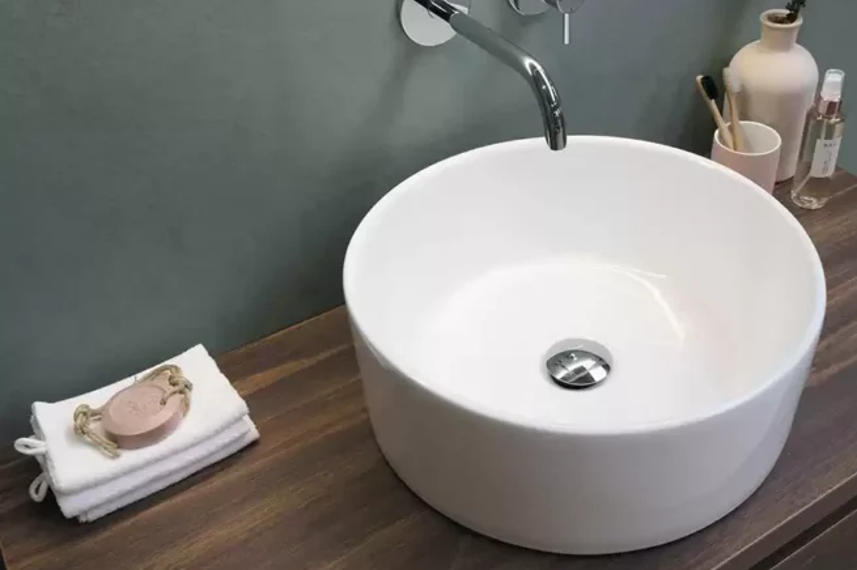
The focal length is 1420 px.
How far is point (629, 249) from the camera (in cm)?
138.3
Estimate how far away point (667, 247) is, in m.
1.366
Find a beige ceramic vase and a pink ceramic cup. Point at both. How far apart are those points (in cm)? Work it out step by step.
Beige ceramic vase: at (777, 84), depth ≈ 142.9 cm
Pink ceramic cup: at (752, 154), depth ≈ 140.0 cm
Difference across the image ≈ 7.9 cm
Depth difference = 142.9 - 140.0 = 2.9 cm
Distance = √(difference across the image² + depth difference²) = √(7.9² + 2.9²) = 8.4 cm
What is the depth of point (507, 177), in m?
1.348
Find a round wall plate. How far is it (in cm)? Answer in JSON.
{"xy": [421, 16], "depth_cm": 127.0}
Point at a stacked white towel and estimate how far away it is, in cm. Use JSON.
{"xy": [143, 466], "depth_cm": 116.6}
